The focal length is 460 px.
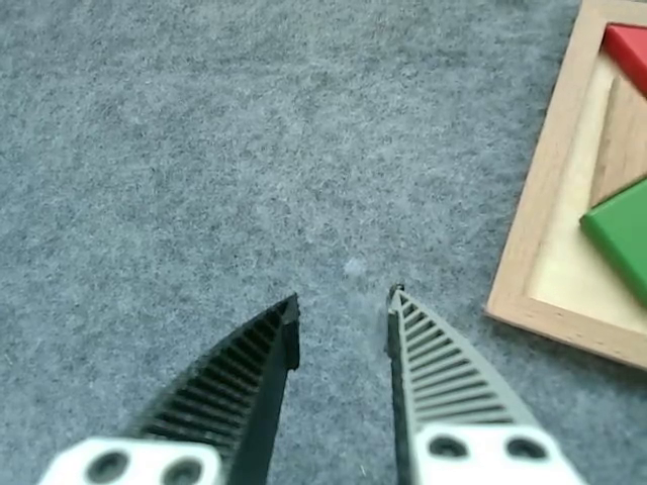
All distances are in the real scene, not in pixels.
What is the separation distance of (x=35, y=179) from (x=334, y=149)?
150 millimetres

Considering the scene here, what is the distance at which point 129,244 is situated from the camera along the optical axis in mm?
198

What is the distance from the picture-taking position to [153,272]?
19.1 centimetres

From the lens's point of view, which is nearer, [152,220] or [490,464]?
[490,464]

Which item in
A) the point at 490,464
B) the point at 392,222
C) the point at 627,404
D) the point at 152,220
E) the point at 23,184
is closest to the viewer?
the point at 490,464

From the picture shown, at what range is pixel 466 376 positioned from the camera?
0.312 ft

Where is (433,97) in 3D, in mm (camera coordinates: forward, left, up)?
(177, -43, 56)

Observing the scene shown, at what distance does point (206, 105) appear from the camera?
20.6cm

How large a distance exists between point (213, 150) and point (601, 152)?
0.15m

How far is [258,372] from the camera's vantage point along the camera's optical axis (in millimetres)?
101

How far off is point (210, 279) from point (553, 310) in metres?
0.12

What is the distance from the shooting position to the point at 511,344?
14.7cm

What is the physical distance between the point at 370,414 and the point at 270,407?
0.06 meters

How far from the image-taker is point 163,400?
89 millimetres

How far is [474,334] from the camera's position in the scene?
0.15 meters

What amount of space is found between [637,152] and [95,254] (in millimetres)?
212

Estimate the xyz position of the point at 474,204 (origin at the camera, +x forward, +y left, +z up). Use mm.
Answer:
(162, -54, 14)

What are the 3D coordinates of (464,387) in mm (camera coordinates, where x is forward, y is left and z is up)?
(92, -29, -29)

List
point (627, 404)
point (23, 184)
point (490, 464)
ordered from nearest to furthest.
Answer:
point (490, 464) → point (627, 404) → point (23, 184)

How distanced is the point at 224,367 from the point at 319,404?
0.219ft

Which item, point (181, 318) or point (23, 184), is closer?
point (181, 318)

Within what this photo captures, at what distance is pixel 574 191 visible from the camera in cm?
15.1

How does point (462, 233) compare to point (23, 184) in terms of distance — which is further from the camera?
point (23, 184)
